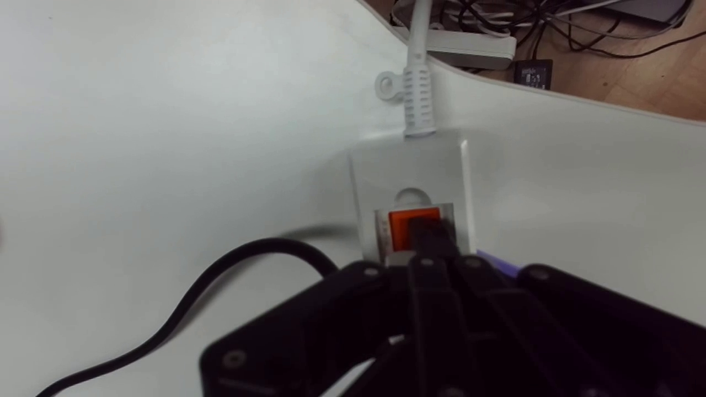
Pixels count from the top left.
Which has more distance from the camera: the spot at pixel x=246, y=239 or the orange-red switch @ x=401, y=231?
The spot at pixel x=246, y=239
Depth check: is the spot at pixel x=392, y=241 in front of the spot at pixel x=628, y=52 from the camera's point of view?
Yes
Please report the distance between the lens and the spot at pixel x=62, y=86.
0.220 m
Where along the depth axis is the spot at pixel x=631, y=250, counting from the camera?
0.199 m
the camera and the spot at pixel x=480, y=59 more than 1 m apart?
No
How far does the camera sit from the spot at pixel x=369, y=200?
0.170 m
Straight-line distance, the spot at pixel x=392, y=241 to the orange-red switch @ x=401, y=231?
0.006 m
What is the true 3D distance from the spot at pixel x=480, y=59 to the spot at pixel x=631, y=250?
0.725 m
